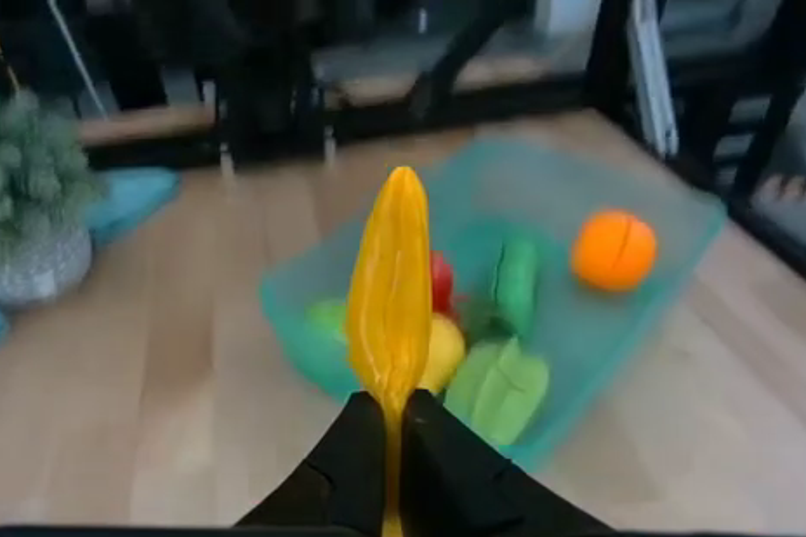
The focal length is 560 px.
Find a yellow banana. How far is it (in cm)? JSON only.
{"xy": [391, 278], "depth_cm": 11.0}
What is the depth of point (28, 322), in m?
0.43
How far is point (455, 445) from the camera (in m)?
0.08
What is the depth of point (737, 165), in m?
0.68
